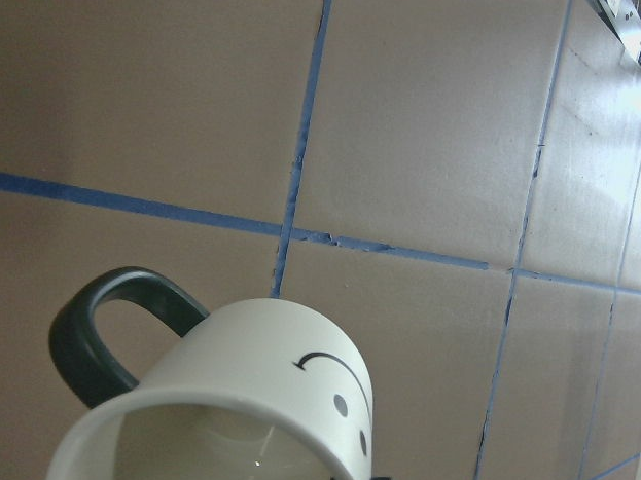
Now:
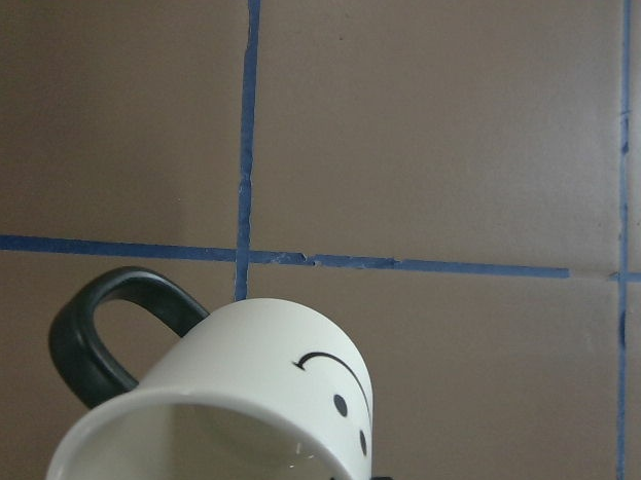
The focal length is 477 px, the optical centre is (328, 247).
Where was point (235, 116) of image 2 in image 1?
[298, 100]
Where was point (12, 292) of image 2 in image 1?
[83, 249]
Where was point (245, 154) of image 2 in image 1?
[301, 138]
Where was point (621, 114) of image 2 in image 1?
[538, 146]
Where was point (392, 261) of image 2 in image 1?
[387, 247]
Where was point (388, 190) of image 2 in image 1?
[395, 186]
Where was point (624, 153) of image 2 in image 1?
[533, 177]
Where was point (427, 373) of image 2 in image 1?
[394, 339]
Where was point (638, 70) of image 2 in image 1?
[553, 115]
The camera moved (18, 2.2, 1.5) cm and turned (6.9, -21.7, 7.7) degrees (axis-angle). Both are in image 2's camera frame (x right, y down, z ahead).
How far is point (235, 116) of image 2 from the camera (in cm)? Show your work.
In image 1: (298, 100)
Lens distortion: small
With the camera's turn undone = (298, 100) rotated by (-6.9, 21.7, -7.7) degrees = (465, 150)
Parallax in x = 465 - 235 = 230 px
Pixels from centre = 465 - 328 = 137 px
Depth = (focal length * move right - pixels from centre * move ahead) / parallax = (477 * 18 - 137 * 1.5) / 230 = (8586 - 205.5) / 230 = 8380.5 / 230 = 36.4 cm
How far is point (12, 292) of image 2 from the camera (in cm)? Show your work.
In image 1: (83, 249)
Lens distortion: small
With the camera's turn undone = (83, 249) rotated by (-6.9, 21.7, -7.7) degrees = (286, 322)
Parallax in x = 286 - 12 = 274 px
Pixels from centre = 286 - 328 = -42 px
Depth = (focal length * move right - pixels from centre * move ahead) / parallax = (477 * 18 - (-42) * 1.5) / 274 = (8586 - (-63)) / 274 = 8649 / 274 = 31.6 cm
